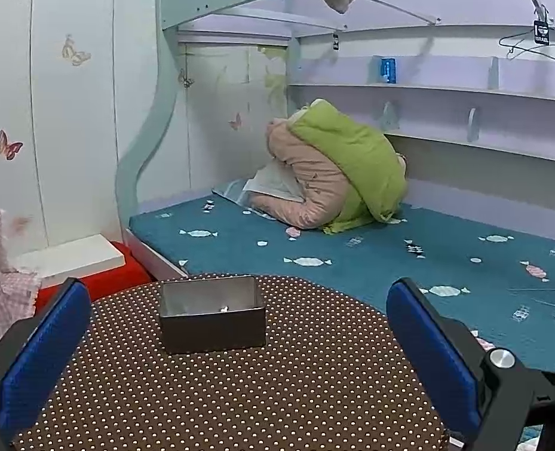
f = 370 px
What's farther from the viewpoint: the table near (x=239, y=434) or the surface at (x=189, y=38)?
The surface at (x=189, y=38)
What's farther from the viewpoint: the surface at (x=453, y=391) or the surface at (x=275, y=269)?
The surface at (x=275, y=269)
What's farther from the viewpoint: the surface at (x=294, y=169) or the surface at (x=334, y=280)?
The surface at (x=294, y=169)
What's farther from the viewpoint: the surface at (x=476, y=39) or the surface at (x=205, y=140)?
The surface at (x=205, y=140)
